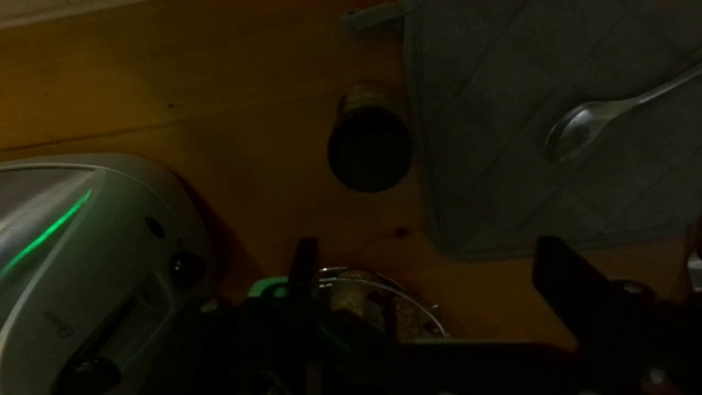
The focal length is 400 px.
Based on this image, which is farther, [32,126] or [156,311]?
[32,126]

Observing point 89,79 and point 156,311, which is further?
point 89,79

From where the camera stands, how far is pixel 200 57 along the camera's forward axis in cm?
27.5

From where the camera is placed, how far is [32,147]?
1.006 ft

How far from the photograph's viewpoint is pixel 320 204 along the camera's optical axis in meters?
0.321

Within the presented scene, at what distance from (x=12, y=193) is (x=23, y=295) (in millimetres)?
85

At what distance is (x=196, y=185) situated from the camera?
316mm

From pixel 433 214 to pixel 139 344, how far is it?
217 millimetres

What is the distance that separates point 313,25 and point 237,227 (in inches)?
6.64

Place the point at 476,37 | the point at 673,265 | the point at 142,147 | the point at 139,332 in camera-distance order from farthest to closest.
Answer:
the point at 673,265, the point at 142,147, the point at 476,37, the point at 139,332

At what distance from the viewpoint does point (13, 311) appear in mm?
184

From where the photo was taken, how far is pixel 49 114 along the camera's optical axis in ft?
0.968

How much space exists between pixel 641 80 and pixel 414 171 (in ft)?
0.525

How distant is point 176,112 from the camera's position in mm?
291

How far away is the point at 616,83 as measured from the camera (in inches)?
10.53

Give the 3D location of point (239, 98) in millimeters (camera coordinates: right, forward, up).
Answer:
(-81, 286, 72)

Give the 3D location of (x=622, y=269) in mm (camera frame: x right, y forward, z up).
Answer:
(226, 338, -58)

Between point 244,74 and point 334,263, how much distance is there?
16.7cm

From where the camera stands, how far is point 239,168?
309 mm

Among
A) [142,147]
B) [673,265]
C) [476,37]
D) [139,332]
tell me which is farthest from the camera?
[673,265]

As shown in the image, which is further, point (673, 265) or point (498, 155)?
point (673, 265)

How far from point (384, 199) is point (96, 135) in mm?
222

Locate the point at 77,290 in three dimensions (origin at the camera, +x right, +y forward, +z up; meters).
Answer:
(-0.141, 0.207, -0.046)
